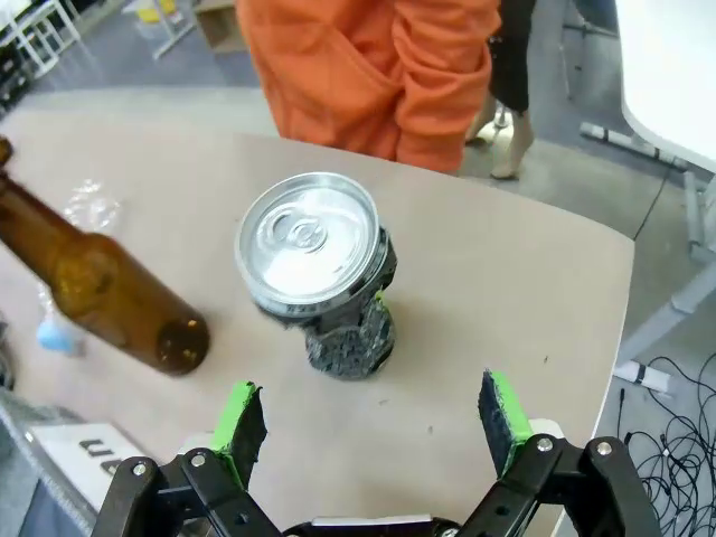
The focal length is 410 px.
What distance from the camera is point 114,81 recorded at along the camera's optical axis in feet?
8.05

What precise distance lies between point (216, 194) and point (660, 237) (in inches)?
57.81

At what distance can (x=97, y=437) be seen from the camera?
227 mm

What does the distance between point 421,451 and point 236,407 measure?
0.474 feet

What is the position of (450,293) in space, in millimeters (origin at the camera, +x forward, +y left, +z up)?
(268, -61, -11)

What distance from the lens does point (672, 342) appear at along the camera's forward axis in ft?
3.31

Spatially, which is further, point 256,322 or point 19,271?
point 19,271

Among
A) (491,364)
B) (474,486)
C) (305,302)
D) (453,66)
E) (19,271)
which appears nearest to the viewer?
(305,302)

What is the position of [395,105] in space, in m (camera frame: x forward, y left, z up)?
(0.399, -0.038, 0.180)

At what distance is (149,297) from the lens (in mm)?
214

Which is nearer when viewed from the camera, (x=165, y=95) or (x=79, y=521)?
(x=79, y=521)

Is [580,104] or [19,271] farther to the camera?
[580,104]

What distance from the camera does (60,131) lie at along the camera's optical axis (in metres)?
0.52

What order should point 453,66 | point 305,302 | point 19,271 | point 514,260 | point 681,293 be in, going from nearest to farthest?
point 305,302, point 514,260, point 453,66, point 19,271, point 681,293

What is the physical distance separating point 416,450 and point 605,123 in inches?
70.43

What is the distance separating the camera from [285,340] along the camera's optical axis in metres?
0.27

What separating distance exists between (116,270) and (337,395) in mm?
151

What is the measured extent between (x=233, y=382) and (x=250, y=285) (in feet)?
0.49

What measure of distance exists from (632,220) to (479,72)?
1.24 metres

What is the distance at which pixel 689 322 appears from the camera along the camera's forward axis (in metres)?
1.02

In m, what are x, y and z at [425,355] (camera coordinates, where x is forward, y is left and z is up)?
(0.252, -0.042, -0.049)

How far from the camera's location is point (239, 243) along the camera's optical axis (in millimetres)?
145

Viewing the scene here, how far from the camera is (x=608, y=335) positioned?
0.763 ft
